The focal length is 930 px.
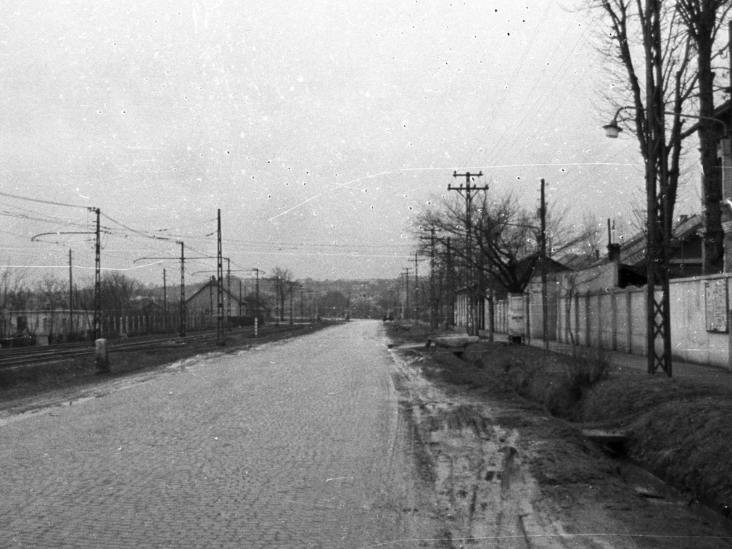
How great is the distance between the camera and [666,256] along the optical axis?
19.7 meters

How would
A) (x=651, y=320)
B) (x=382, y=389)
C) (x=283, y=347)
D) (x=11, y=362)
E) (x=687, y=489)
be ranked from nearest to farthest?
(x=687, y=489)
(x=651, y=320)
(x=382, y=389)
(x=11, y=362)
(x=283, y=347)

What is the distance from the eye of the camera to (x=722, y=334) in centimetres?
2344

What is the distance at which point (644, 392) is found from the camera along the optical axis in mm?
16036

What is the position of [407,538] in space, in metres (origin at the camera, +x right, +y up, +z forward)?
(0.34, -2.21, 7.79)

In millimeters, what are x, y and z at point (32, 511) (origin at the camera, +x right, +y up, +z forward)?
(-3045, -2169, 8270)

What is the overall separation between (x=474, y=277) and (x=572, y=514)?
194 ft

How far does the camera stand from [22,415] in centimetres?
1712

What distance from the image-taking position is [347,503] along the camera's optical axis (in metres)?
9.08

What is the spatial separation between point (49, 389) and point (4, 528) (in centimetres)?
1741

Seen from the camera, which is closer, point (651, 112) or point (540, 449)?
point (540, 449)

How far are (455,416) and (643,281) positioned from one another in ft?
95.5

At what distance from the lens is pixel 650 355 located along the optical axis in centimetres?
1967

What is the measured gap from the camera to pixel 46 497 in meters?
8.91

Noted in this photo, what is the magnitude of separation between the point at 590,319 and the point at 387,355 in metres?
9.29

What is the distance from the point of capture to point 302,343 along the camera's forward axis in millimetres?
58541

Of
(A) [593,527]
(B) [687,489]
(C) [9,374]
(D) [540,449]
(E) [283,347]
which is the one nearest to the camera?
(A) [593,527]

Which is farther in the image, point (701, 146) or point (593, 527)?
point (701, 146)

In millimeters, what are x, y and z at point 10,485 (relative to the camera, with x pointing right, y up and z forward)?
(-3746, -2229, 9534)

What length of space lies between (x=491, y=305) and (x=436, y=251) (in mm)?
16531

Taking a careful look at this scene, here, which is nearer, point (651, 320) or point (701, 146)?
point (651, 320)

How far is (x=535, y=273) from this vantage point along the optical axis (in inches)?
2402

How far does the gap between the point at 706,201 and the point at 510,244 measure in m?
34.6
